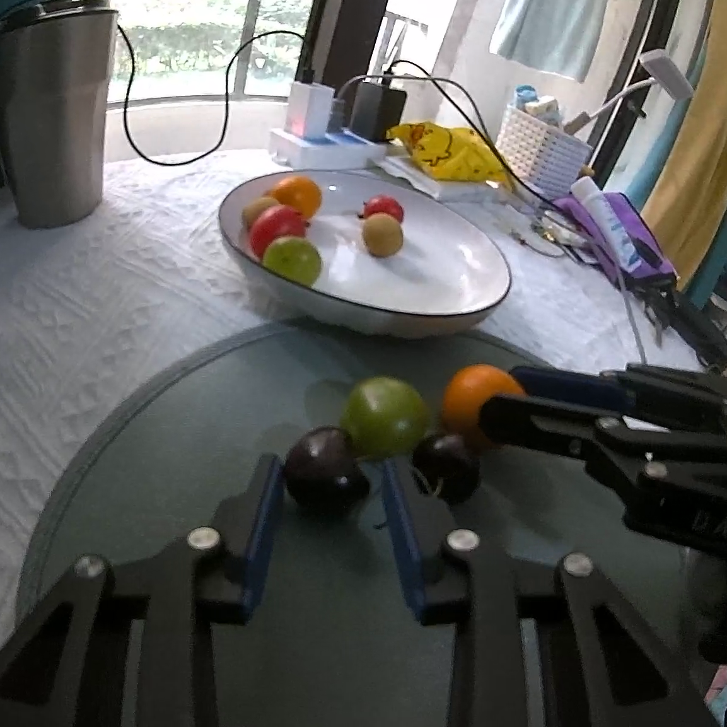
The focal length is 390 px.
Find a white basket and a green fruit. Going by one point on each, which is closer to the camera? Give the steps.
White basket: at (544, 156), depth ≈ 36.8 cm
Green fruit: at (386, 417), depth ≈ 12.7 cm
Compare the depths: 12.7 < 36.8
Closer: green fruit
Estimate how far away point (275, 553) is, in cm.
11.4
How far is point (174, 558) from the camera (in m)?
0.070
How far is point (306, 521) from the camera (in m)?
0.124
